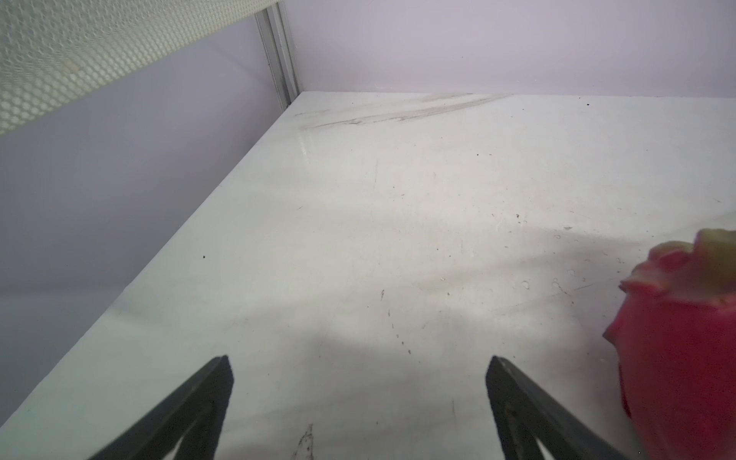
So how far away from us is the spot at x=631, y=133 in this picture?
A) 41.3cm B) 63.9cm C) 26.8cm
C
How far is the spot at x=142, y=363 to the spot at x=594, y=262?
A) 62.6cm B) 125.2cm C) 31.3cm
C
In this picture, how far from the camera is the spot at x=300, y=252?
A) 21.5cm B) 12.1cm
A
